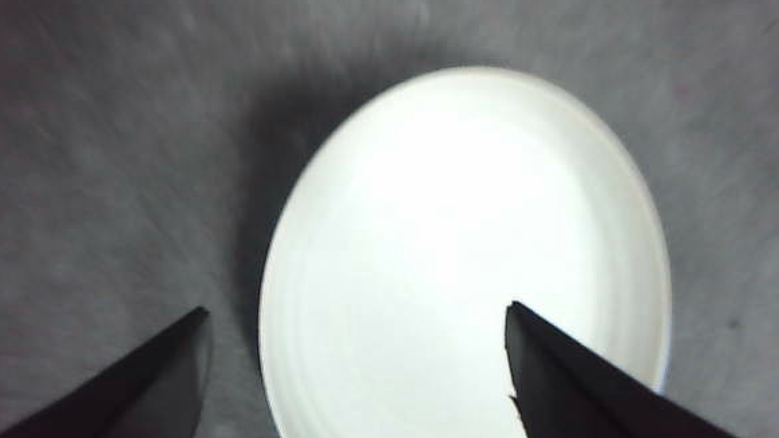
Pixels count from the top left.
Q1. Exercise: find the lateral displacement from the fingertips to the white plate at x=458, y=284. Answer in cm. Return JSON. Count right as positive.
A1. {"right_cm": 4.5}

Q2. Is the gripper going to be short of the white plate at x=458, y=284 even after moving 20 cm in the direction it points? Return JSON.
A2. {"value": false}

